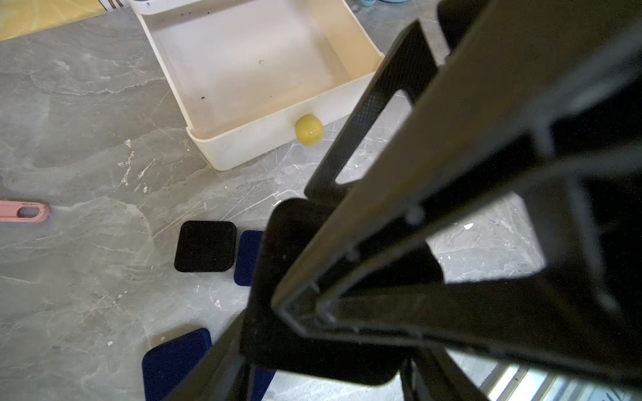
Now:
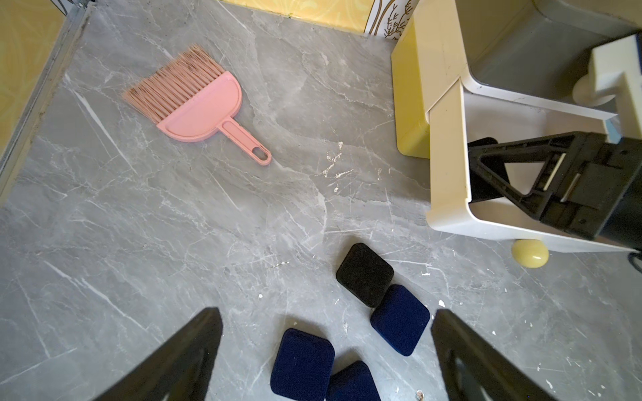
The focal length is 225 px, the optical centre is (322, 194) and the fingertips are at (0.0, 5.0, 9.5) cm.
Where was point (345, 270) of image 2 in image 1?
[177, 259]
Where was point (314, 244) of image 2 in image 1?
[147, 256]
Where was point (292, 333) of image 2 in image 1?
[150, 353]
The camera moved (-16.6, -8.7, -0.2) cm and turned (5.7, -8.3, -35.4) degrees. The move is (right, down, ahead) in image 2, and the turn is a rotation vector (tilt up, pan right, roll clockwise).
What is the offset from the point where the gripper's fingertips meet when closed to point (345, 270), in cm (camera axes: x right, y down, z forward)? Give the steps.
In image 1: (177, 259)
Lens distortion: small
Corrected for the turn = (177, 259) rotated by (-5.7, 8.3, 35.4) degrees = (200, 195)
Shift in x = 200 - 345 = -145 px
Pixels from centre = 200 - 322 = -122 px
Depth = (focal length * move right - pixels from centre * move ahead) / shift = (225 * (-16.6) - (-122) * (-0.2)) / (-145) = (-3735 - 24.4) / (-145) = -3759.4 / (-145) = 25.9 cm
Right of the camera ≈ 2.6 cm
Down from the camera ≈ 8.3 cm
From the fingertips = (right, down, depth) - fingertips = (2.6, 8.3, 25.9) - (0.0, 5.0, 9.5) = (2.6, 3.3, 16.4) cm
Between the fingers? no
